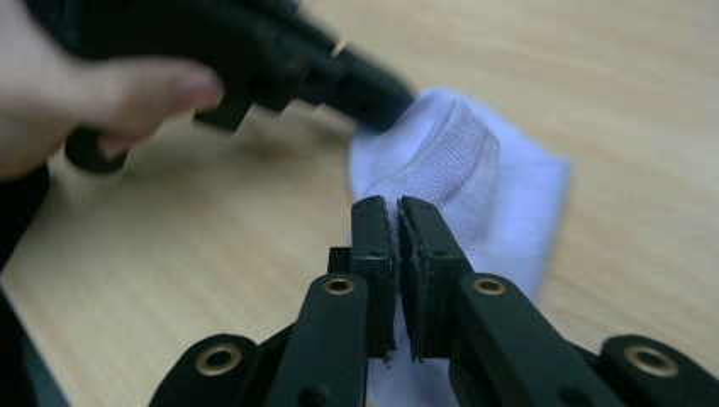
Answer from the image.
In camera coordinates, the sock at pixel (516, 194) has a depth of 145 mm.
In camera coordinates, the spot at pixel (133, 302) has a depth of 149 mm.
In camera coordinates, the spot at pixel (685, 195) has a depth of 147 mm.
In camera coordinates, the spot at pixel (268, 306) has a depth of 142 mm.
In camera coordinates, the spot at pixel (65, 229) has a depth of 173 mm.
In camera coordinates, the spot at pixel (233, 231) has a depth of 162 mm.
